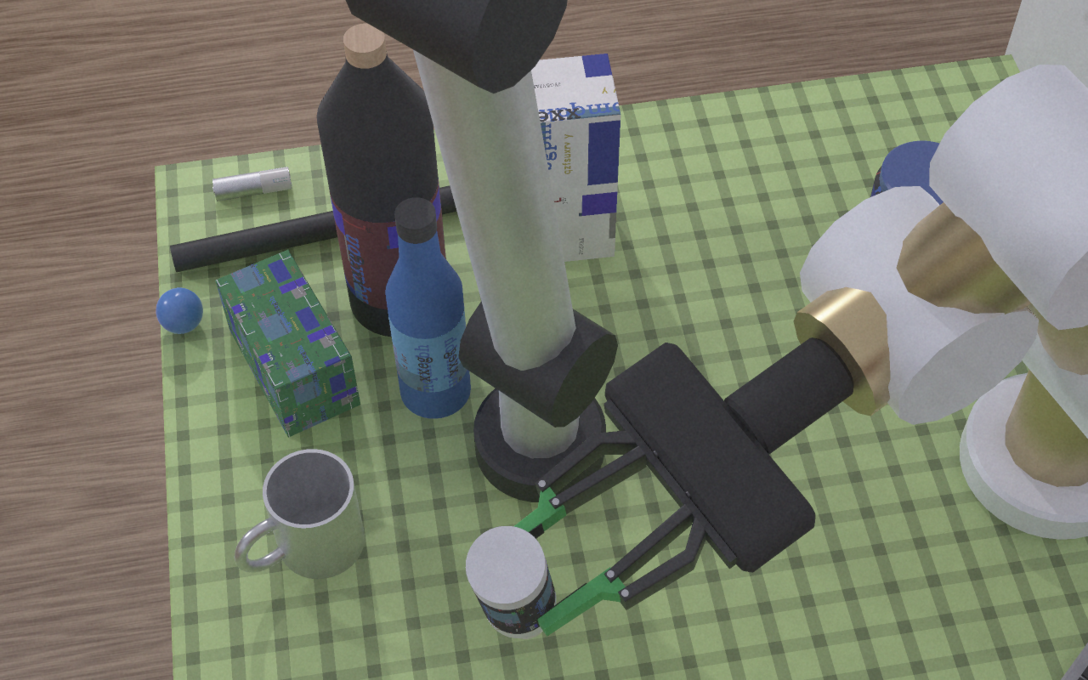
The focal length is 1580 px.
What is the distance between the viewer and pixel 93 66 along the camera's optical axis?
8.631 ft

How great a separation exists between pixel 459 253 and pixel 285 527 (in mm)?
350

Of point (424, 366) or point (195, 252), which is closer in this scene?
point (424, 366)

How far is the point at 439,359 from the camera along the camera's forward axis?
4.122ft

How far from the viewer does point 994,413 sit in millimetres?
1282

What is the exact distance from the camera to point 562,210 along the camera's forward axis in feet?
4.46

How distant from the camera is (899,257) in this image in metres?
1.01

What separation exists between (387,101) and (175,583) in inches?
16.17

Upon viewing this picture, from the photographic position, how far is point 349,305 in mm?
1394

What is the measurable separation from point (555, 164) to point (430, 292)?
7.24 inches

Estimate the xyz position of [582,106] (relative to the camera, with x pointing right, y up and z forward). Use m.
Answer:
(0.031, 0.188, 1.277)

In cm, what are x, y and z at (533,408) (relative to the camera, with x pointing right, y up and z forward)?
(-0.8, -5.1, 117.0)

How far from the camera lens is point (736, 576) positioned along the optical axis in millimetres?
1238

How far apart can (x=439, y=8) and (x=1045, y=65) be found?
0.38 metres

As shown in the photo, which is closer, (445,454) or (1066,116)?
(1066,116)

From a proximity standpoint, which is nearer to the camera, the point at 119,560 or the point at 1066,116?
the point at 1066,116

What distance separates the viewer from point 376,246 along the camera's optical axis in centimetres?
127.2
